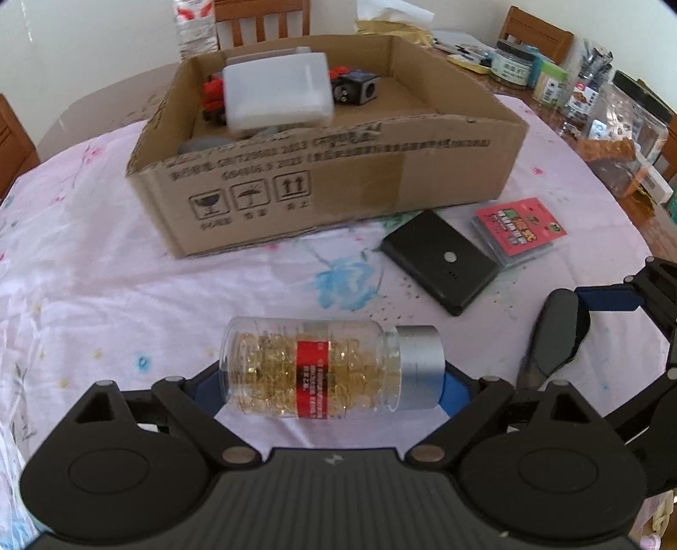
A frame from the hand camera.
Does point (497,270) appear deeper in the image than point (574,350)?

Yes.

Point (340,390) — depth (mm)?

114 mm.

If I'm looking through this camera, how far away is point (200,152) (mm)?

139 mm.

